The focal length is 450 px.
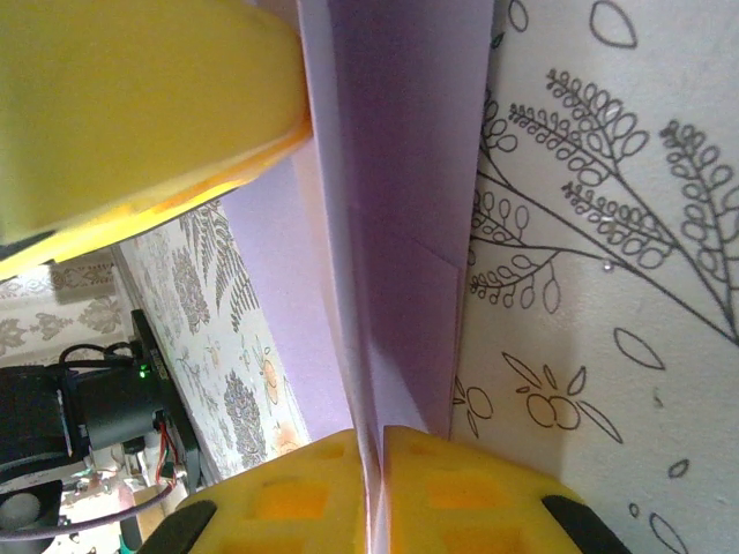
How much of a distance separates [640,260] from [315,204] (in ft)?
0.22

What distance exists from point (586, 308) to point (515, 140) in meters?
0.03

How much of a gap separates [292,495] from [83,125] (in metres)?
0.06

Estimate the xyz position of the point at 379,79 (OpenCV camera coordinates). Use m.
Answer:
(0.001, -0.032, 0.073)

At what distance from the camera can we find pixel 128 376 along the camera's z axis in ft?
1.28

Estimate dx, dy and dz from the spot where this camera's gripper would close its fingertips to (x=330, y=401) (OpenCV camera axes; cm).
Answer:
(-1.2, -0.2, 2.7)

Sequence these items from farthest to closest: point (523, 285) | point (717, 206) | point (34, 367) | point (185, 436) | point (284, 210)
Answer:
point (34, 367) > point (185, 436) > point (284, 210) > point (523, 285) > point (717, 206)

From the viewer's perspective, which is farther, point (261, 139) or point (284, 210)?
point (284, 210)

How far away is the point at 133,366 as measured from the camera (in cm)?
40.5

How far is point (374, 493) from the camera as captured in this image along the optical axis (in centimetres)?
8.4

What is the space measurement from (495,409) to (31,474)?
0.39 m

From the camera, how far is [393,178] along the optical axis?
0.253ft

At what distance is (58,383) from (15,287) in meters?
0.33

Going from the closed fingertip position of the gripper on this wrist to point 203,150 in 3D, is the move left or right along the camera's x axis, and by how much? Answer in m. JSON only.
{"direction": "left", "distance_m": 0.022}

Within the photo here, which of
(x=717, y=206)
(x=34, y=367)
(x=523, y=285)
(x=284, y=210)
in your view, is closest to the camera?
(x=717, y=206)

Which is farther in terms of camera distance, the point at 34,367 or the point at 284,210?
the point at 34,367

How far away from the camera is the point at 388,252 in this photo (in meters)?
0.08

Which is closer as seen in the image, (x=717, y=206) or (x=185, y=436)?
(x=717, y=206)

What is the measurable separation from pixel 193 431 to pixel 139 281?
6.71 inches

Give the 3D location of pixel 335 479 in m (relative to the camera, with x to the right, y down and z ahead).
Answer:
(-0.006, 0.031, 0.069)

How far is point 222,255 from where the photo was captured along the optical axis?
0.613ft

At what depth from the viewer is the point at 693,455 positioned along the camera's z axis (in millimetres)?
51

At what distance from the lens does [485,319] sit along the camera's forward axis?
73 millimetres

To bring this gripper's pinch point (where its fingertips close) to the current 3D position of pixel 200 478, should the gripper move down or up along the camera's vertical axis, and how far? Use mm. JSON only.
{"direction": "down", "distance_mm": 124}

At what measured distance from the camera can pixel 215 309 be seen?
0.21 meters

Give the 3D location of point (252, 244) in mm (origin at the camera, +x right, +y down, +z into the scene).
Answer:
(-33, -9, 125)

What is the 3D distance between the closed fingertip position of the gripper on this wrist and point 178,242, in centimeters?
20.1
